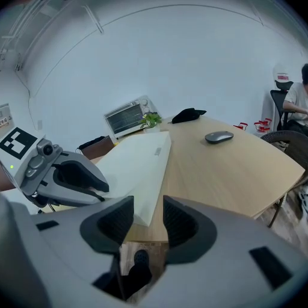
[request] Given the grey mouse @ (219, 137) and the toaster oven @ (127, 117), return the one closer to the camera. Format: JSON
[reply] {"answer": "grey mouse"}
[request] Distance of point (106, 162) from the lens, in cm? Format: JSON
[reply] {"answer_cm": 22}
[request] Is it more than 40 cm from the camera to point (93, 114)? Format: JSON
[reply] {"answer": true}
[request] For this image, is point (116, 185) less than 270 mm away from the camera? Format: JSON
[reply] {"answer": true}
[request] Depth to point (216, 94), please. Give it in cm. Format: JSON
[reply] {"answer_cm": 80}
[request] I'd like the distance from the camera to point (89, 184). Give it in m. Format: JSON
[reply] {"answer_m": 0.14}
